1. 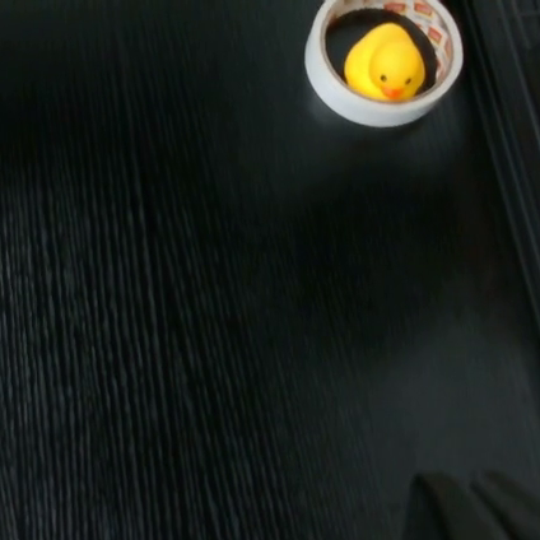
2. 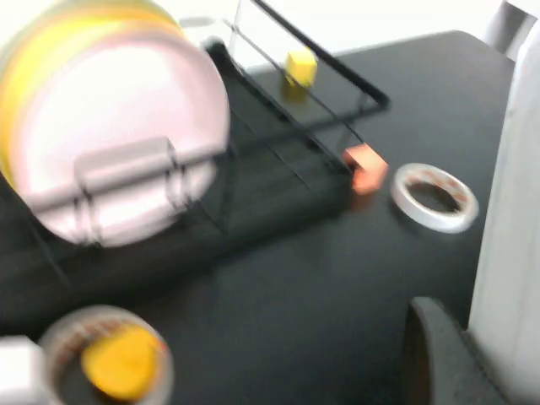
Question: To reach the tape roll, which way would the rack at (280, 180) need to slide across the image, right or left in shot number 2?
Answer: right

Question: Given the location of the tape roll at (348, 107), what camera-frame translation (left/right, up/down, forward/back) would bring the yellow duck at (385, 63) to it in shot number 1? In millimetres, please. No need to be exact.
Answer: left by 15, down by 19, forward by 24

